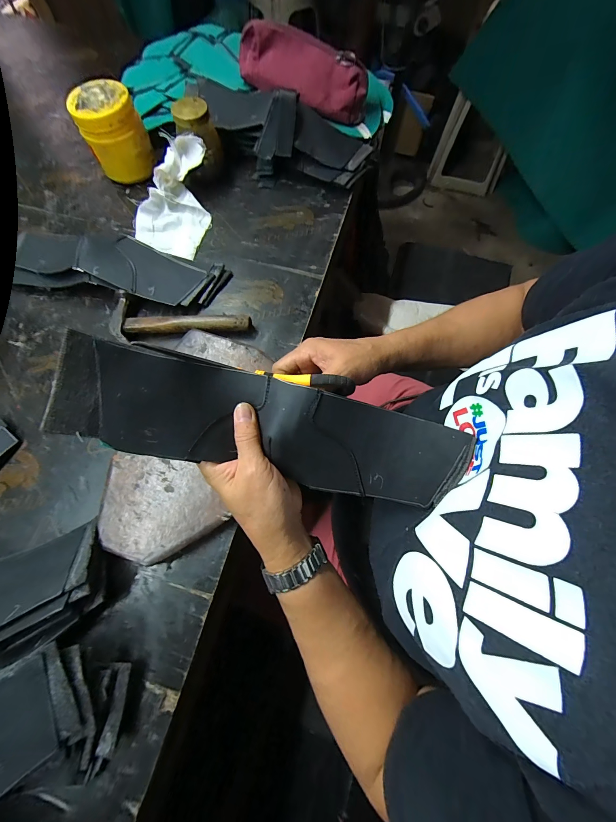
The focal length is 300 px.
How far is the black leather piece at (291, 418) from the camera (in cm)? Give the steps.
Edges: (54, 382), (466, 473)
True span: about 33.6 cm
Span in pixels = sqrt((466 - 54)^2 + (473 - 382)^2) = 422 px
Distance = focal length * true span / span in pixels = 300 * 33.6 / 422 = 23.9 cm
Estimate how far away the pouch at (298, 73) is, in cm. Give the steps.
Edges: (240, 43), (366, 97)
True span: about 24.1 cm
Span in pixels = sqrt((366 - 240)^2 + (97 - 43)^2) = 137 px
Distance = focal length * true span / span in pixels = 300 * 24.1 / 137 = 52.8 cm
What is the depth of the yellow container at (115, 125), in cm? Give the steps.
Edges: (87, 81), (139, 183)
True span: about 18.8 cm
Span in pixels = sqrt((139 - 87)^2 + (183 - 81)^2) = 114 px
Distance = focal length * true span / span in pixels = 300 * 18.8 / 114 = 49.5 cm
